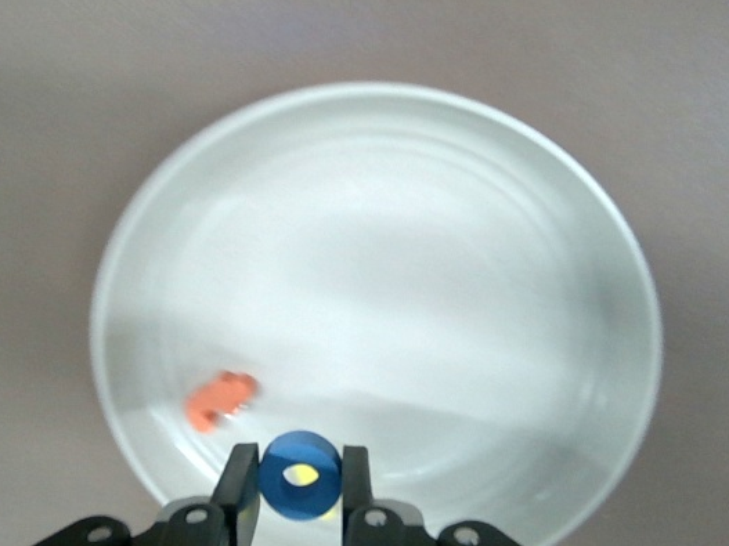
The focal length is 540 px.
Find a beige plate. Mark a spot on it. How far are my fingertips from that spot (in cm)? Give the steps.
Where the fingertips would meet: at (303, 478), depth ≈ 16.4 cm
Beige plate: at (446, 199), depth ≈ 18.8 cm
Forward = object depth − fingertip depth = 18.8 − 16.4 = 2.4 cm
Right of the fingertips ≈ 4.9 cm
Down from the fingertips ≈ -8.9 cm
Total distance = √(forward² + right² + down²) = √(2.4² + 4.9² + (-8.9)²) = 10.4 cm
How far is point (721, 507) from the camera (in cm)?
22.6
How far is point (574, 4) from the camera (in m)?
0.172
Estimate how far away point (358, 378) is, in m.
0.214
